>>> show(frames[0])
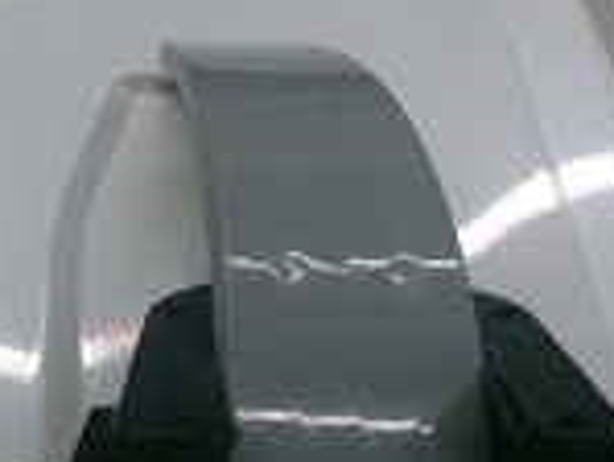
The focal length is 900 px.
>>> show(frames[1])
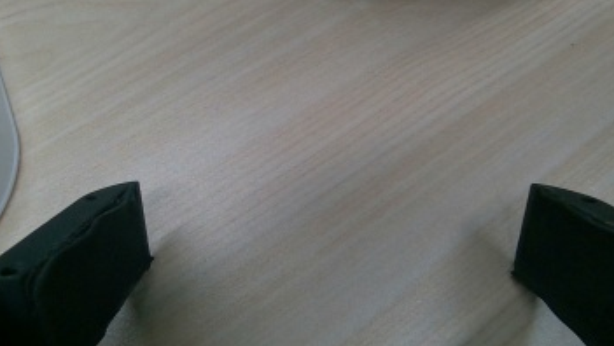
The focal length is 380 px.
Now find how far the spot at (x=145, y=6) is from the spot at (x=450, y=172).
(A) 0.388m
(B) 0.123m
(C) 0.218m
B
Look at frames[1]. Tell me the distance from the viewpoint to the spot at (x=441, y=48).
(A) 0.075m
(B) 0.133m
B
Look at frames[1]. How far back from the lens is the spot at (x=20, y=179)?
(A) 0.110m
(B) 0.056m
A
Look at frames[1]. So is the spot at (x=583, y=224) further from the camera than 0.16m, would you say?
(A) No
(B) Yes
A
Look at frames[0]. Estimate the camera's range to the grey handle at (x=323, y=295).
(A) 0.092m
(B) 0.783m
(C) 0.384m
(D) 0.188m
A
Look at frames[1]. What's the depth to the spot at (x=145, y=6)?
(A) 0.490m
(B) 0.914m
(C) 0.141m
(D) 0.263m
C
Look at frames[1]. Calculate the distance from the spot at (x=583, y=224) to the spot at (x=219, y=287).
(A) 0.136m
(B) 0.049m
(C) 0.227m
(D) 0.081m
D
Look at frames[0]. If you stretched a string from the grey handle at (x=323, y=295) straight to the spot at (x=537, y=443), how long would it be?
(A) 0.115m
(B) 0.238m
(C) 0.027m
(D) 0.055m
C
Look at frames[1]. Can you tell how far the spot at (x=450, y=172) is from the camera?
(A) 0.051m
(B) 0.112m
B
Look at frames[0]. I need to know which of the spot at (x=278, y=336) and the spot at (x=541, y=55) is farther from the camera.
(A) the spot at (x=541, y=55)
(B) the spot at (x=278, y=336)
A
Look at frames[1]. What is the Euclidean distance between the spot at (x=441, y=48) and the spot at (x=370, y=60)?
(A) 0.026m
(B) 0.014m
A
